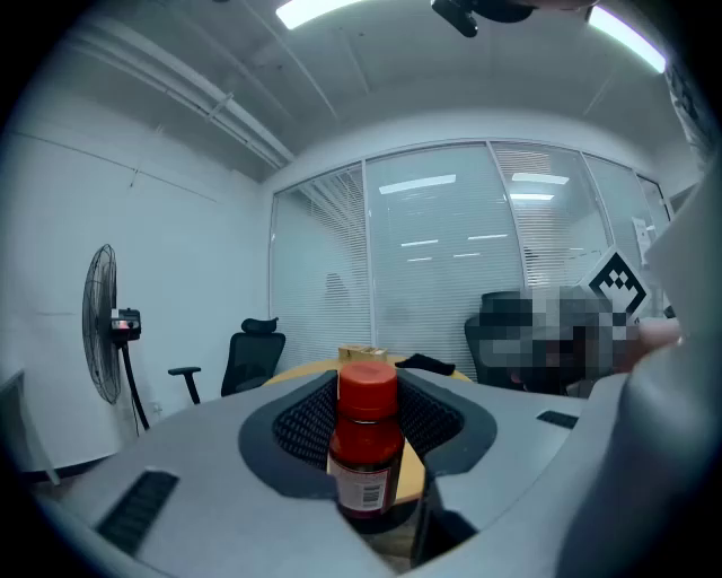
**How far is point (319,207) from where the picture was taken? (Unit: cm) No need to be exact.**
144 cm

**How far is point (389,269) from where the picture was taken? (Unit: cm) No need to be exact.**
120 cm

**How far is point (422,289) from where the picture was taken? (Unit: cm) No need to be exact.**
111 cm

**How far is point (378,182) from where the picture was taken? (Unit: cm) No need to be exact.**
126 cm

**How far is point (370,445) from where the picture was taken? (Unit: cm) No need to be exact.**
7 cm

